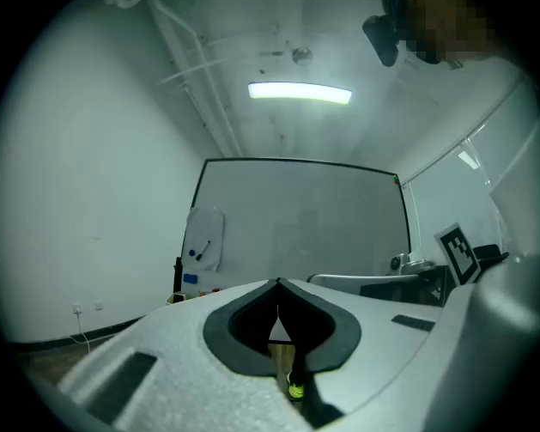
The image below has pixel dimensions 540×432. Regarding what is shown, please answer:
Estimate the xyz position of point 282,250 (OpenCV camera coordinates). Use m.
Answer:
(0.051, 0.148, 0.544)

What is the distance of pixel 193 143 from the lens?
2.08m

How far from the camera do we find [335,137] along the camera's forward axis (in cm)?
221.1

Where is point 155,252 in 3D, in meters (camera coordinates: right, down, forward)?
(-1.643, 0.521, 1.488)

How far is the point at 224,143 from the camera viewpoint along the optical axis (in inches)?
102.57

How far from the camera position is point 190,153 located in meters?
2.04

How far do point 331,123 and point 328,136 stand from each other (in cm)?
31.9

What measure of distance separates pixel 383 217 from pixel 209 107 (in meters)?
2.85

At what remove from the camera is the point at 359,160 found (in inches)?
100.98

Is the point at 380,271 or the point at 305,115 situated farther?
the point at 305,115

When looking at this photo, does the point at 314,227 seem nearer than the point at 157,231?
Yes

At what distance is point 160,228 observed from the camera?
159.4 cm

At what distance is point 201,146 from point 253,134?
1.13m

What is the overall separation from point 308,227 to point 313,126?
7.957 ft

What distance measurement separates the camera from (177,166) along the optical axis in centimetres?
180.4

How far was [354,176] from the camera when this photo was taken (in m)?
0.62

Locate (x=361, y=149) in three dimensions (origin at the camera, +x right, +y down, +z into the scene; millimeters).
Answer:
(1974, -1445, 2257)

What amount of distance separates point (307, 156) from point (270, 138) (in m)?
0.99

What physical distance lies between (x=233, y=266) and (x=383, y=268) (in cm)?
70.1

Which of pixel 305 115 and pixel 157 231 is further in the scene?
pixel 305 115

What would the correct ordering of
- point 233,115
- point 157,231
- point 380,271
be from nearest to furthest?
point 380,271, point 157,231, point 233,115

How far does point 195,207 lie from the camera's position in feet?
2.00

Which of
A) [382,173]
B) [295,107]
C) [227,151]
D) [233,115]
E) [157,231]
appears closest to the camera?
[382,173]
